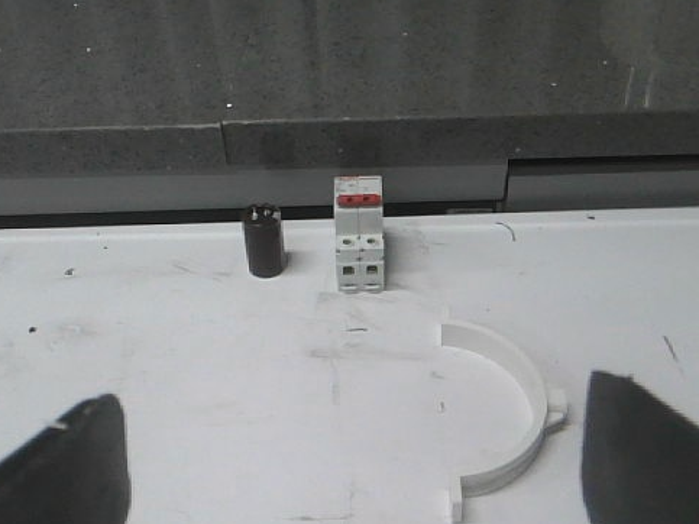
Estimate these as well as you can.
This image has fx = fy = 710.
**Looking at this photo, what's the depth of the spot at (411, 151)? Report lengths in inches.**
21.6 inches.

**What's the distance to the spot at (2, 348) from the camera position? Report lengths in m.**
0.497 metres.

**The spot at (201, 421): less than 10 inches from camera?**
No.

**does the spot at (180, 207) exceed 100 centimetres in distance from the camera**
No.

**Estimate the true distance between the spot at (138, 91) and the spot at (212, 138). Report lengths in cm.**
9.1 centimetres.

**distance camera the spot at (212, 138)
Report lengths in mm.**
540 millimetres.

